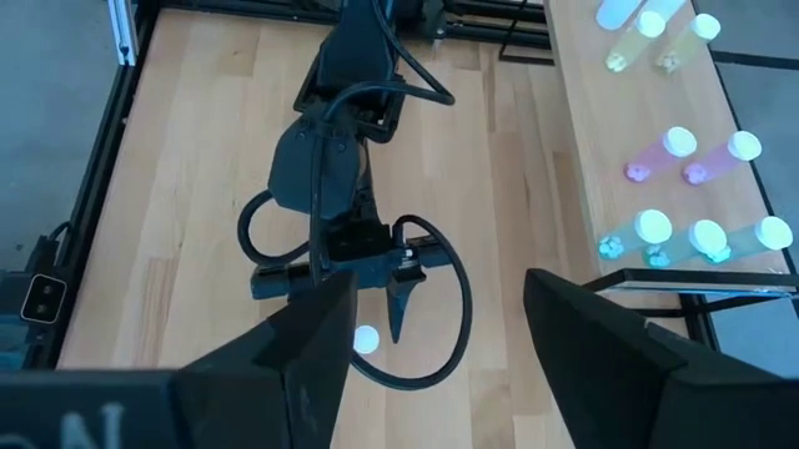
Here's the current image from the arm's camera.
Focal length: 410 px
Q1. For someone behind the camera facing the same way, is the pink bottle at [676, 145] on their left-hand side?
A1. no

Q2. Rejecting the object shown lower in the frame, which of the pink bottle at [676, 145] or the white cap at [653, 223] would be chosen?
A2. the pink bottle

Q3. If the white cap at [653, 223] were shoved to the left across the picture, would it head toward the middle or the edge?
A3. the middle

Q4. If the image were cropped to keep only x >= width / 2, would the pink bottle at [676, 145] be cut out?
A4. no

